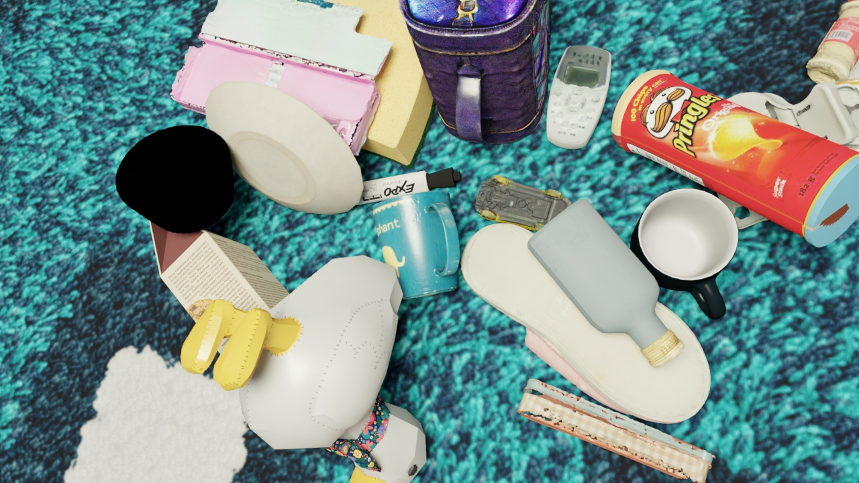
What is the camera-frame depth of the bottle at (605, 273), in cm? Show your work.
Edge pixels: (552, 218), (672, 359)
True size parallel to the image plane ≈ 17.2 cm
Size in pixels = √((672 − 552)² + (359 − 218)²) = 185 px
Focal length ≈ 620 px
Depth = focal length × true size / size in pixels = 620 × 17.2 / 185 = 57.6 cm
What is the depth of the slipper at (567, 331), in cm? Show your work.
Edge pixels: (461, 260), (708, 395)
True size parallel to the image plane ≈ 28.3 cm
Size in pixels = √((708 − 461)² + (395 − 260)²) = 281 px
Depth = focal length × true size / size in pixels = 620 × 28.3 / 281 = 62.4 cm
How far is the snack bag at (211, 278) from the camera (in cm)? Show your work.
Edge pixels: (150, 223), (287, 294)
True size parallel to the image plane ≈ 17.2 cm
Size in pixels = √((287 − 150)² + (294 − 223)²) = 154 px
Depth = focal length × true size / size in pixels = 620 × 17.2 / 154 = 69.2 cm
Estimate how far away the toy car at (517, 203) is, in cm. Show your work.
Edge pixels: (483, 181), (570, 204)
True size parallel to the image plane ≈ 9.7 cm
Size in pixels = √((570 − 483)² + (204 − 181)²) = 90 px
Depth = focal length × true size / size in pixels = 620 × 9.7 / 90 = 66.8 cm
